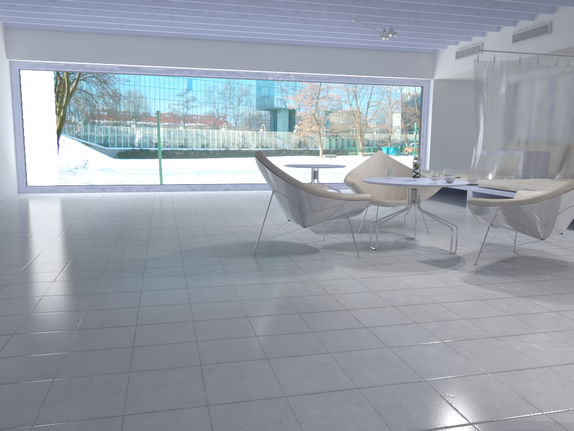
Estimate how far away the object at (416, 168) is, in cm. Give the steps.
Endpoints: (416, 156), (416, 178)
Real size ≈ 17.5 cm
Size in pixels = 178 − 156 = 22 px
Focal length ≈ 500 px
Depth = focal length × real size ÷ size in pixels = 500 × 17.5 ÷ 22 = 397.7 cm
